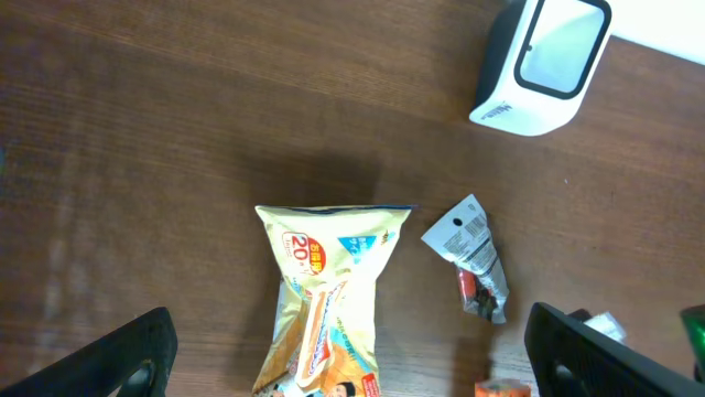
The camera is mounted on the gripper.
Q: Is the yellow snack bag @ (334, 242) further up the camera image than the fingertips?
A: Yep
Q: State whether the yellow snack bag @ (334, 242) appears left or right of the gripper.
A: Left
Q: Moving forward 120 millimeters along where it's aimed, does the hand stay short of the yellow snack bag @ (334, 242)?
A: Yep
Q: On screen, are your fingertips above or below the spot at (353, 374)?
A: Above
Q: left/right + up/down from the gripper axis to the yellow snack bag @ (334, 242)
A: 15 millimeters to the left / 84 millimeters down
